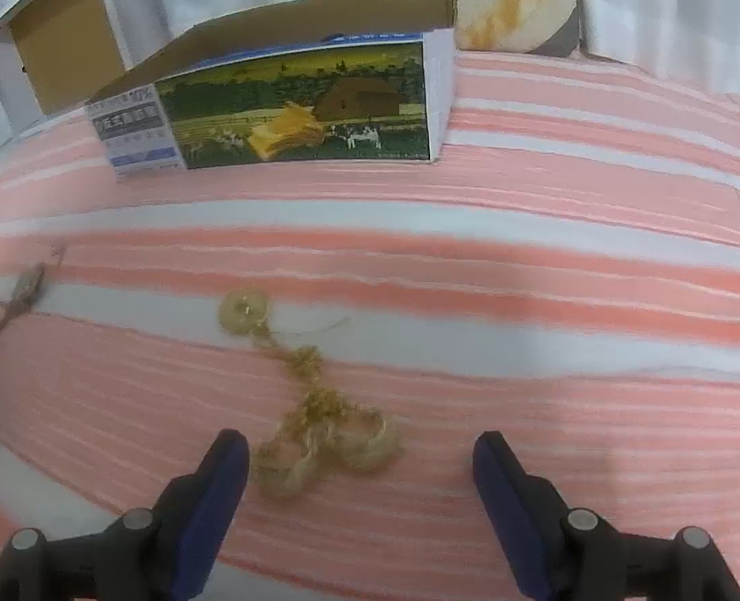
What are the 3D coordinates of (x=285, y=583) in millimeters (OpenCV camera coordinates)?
(-24, 82, 99)

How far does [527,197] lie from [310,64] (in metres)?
0.15

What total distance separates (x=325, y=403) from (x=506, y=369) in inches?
2.62

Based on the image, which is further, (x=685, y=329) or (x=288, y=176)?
(x=288, y=176)

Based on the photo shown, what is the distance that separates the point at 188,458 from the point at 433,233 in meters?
0.15

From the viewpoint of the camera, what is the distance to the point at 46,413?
0.482ft

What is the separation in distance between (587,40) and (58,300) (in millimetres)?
660

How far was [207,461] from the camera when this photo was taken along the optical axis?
92 millimetres

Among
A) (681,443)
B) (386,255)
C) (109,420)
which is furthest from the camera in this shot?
(386,255)

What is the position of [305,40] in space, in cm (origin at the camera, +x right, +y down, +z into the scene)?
(-6.5, -27.4, 37.2)

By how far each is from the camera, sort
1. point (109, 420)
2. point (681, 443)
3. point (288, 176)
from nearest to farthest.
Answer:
point (681, 443), point (109, 420), point (288, 176)

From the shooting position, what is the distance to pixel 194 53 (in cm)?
37.7

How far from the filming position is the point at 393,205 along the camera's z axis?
0.22 m

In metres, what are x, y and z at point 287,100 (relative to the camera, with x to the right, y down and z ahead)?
(-0.051, -0.126, 0.236)

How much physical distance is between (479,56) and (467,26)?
4.8 centimetres

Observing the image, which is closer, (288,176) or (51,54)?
(288,176)

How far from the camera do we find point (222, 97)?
0.784ft

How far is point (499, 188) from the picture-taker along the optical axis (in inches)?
8.98

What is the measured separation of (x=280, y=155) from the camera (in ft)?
0.88

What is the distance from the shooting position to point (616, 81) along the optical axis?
39.0 centimetres

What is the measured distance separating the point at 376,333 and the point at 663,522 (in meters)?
0.13

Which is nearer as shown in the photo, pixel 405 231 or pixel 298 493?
pixel 298 493

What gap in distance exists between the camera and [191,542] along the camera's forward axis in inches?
2.63
